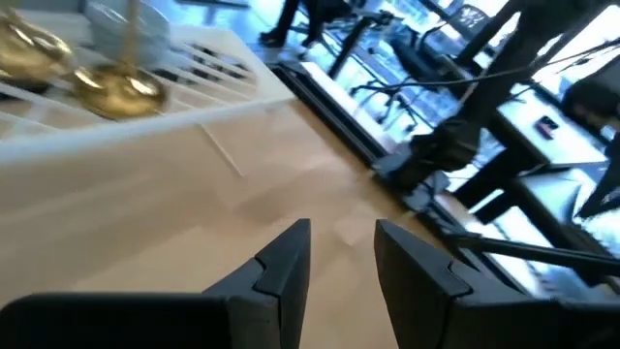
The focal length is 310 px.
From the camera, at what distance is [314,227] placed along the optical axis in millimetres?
464

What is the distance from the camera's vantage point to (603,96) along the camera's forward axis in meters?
0.286

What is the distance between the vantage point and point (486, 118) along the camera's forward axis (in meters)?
0.507

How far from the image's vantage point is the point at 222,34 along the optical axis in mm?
388

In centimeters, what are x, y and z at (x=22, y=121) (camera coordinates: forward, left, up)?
(20.0, 18.7, 3.6)

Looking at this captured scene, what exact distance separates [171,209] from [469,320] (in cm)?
37.6

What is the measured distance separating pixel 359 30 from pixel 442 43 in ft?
3.901

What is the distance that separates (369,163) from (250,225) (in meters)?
0.309

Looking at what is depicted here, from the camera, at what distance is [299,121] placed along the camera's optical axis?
63.0 cm

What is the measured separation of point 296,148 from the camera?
567mm

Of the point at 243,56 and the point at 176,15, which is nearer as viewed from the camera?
the point at 243,56

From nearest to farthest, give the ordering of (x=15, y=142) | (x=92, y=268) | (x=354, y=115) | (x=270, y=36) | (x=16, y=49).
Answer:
(x=15, y=142) < (x=16, y=49) < (x=92, y=268) < (x=354, y=115) < (x=270, y=36)

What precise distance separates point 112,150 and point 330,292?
1.072 ft

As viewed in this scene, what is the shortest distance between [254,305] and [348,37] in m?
2.283

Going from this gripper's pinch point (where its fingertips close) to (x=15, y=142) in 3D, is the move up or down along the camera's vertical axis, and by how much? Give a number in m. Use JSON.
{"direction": "up", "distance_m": 0.040}

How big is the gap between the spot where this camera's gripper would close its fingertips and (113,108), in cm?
21.3

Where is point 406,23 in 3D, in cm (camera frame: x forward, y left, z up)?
(276.9, -83.1, 136.7)

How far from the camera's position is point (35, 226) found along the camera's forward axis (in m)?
0.294

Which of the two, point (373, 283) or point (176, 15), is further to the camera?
point (176, 15)

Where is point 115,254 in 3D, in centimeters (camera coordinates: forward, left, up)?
(31.2, 19.8, -7.7)

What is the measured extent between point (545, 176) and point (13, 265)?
117.7cm

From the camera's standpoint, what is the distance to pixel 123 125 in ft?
0.750

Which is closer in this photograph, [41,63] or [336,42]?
[41,63]

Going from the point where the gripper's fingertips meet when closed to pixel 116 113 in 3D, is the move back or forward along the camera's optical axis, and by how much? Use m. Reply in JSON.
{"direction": "forward", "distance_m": 0.123}

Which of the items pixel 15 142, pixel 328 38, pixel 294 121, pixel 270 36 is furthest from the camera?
pixel 328 38

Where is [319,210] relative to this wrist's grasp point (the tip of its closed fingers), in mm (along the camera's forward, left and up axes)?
(382, 0, -33)

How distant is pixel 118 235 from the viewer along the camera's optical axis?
0.325 m
